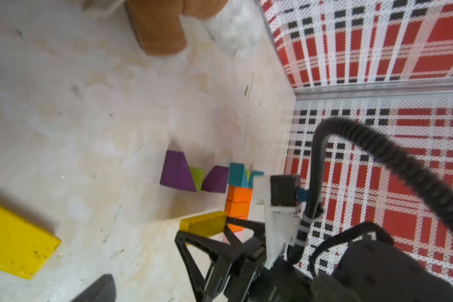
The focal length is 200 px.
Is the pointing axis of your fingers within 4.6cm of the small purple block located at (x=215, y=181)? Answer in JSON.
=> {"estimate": false}
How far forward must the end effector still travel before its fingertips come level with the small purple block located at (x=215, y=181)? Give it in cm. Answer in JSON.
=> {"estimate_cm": 22.2}
